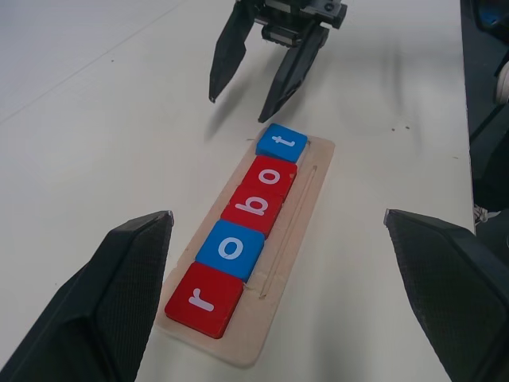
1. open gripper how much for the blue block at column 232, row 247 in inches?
1.2in
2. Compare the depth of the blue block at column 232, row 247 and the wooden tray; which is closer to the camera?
The wooden tray
